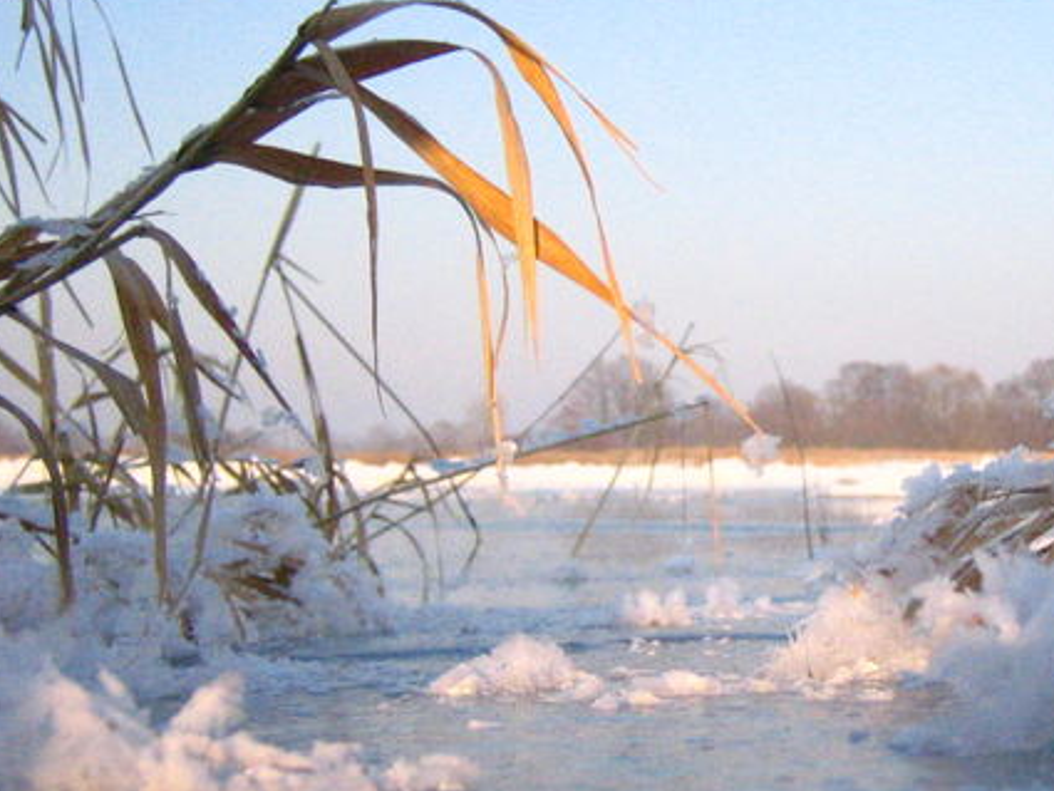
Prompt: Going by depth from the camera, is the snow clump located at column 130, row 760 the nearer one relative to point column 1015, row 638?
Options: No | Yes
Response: Yes

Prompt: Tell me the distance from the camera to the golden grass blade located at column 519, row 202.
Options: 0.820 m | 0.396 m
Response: 0.820 m

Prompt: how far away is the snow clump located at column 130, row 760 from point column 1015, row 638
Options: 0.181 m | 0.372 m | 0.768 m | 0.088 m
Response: 0.372 m

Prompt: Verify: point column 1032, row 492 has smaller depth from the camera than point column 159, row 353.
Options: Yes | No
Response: No

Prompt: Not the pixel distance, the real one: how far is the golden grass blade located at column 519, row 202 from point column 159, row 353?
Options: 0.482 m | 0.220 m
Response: 0.220 m

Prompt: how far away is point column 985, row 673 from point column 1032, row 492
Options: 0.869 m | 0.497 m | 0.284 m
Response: 0.284 m

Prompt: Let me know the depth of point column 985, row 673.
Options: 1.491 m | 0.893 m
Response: 0.893 m

